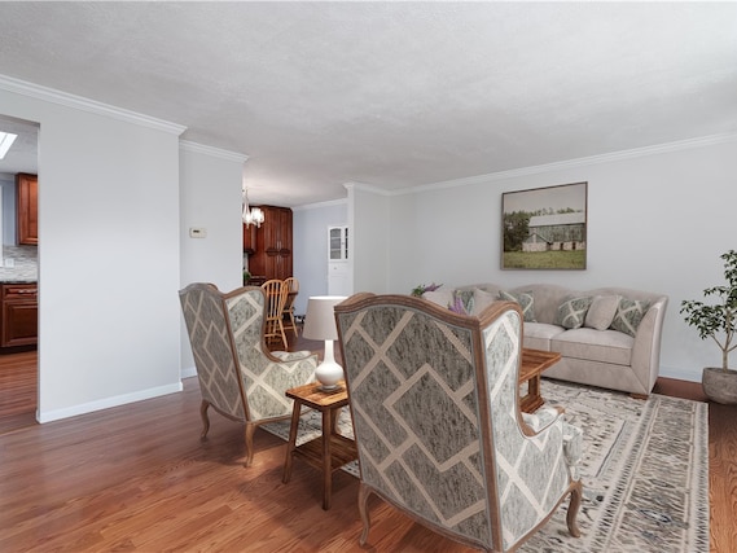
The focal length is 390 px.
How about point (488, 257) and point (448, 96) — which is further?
point (488, 257)

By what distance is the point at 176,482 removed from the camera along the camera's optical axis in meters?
2.11

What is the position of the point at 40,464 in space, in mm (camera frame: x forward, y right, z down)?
(2347, -1909, 1096)

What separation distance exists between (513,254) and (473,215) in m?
0.85

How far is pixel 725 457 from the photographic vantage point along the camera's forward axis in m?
2.25

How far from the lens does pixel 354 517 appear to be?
1795 mm

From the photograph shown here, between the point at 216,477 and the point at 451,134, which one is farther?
the point at 451,134

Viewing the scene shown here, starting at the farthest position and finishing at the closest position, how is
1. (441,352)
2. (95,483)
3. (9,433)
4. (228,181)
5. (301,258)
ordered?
(301,258) → (228,181) → (9,433) → (95,483) → (441,352)

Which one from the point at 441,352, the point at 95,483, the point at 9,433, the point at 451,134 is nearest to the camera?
the point at 441,352

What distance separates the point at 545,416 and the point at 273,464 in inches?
63.3

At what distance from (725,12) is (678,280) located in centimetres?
283

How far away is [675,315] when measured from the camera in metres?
3.89

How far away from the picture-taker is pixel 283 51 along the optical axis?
231 cm

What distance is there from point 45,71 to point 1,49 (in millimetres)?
259

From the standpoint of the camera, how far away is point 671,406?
312 centimetres

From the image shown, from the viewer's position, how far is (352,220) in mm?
5920

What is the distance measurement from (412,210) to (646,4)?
454 centimetres

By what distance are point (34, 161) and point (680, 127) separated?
6996 mm

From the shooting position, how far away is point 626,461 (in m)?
2.24

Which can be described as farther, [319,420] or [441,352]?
[319,420]

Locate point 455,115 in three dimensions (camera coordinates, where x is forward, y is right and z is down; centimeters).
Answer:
(327, 74, -136)

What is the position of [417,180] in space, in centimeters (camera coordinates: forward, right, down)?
(576, 74, -143)

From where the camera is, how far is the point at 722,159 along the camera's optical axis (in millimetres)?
3659
